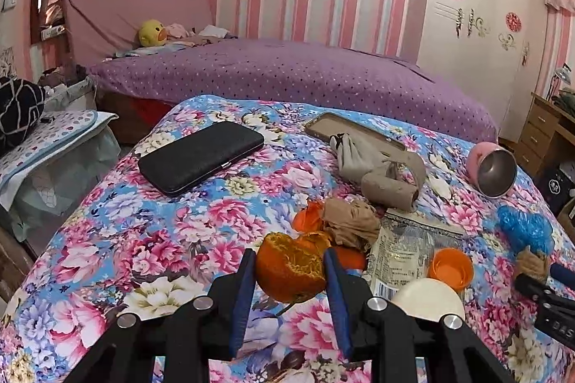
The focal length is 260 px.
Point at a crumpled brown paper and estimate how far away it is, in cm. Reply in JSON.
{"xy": [351, 222], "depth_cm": 19.0}
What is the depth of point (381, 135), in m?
0.376
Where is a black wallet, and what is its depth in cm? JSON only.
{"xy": [202, 163], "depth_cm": 27.1}
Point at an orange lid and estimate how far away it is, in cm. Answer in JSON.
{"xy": [451, 267], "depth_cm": 17.7}
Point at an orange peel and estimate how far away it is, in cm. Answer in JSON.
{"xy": [289, 271], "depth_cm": 10.2}
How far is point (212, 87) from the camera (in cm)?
95.7
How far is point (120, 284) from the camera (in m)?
0.153
